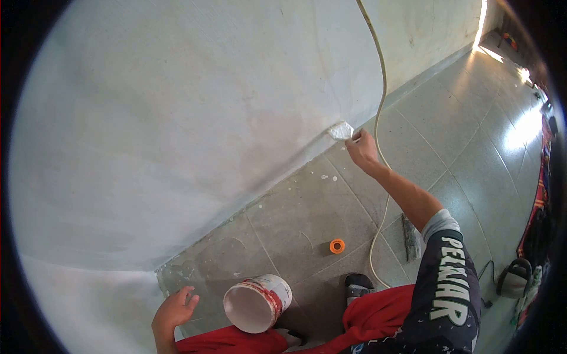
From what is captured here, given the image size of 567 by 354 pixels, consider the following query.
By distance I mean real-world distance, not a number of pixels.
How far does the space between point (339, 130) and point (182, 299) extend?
0.647 metres

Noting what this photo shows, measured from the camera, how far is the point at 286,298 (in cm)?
52.9

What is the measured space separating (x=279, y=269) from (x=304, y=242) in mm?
144

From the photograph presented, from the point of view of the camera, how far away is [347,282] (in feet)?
1.696

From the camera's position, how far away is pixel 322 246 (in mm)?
609

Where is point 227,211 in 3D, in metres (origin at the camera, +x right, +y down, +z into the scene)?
(-0.237, 0.134, 0.702)

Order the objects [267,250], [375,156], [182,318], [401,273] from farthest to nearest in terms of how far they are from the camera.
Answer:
[267,250] → [401,273] → [375,156] → [182,318]

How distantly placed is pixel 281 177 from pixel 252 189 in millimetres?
124

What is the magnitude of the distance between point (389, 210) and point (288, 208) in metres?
0.378

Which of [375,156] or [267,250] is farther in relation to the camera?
[267,250]

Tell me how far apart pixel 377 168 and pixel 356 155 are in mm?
72

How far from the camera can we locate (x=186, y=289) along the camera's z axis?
1.170 feet

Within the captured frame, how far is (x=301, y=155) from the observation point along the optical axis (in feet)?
2.112

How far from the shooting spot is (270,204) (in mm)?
719

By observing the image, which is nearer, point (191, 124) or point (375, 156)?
point (191, 124)

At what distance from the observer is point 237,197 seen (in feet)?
2.109

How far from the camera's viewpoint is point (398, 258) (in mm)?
505

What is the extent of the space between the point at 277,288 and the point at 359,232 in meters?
0.343

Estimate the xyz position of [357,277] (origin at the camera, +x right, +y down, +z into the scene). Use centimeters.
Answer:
(23.5, 32.5, 50.3)

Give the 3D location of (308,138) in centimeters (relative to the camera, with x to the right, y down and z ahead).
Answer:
(7.0, -12.8, 55.9)

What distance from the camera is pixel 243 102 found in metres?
0.333

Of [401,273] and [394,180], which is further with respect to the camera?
[401,273]

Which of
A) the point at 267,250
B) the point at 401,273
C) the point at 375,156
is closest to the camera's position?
the point at 375,156
